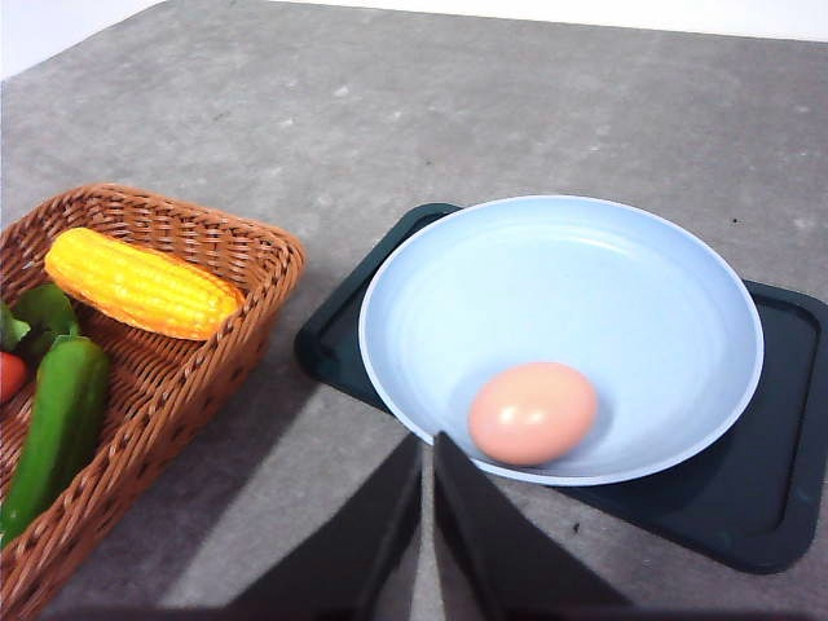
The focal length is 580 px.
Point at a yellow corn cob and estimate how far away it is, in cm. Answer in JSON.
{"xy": [135, 282], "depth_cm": 32.1}
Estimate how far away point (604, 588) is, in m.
0.07
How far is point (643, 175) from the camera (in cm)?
42.5
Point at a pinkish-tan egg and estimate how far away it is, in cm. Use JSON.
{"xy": [534, 414], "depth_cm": 24.5}
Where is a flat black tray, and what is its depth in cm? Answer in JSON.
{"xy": [776, 503], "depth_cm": 24.7}
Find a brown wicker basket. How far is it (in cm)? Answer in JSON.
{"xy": [245, 338], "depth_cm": 27.5}
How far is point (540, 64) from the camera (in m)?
0.57
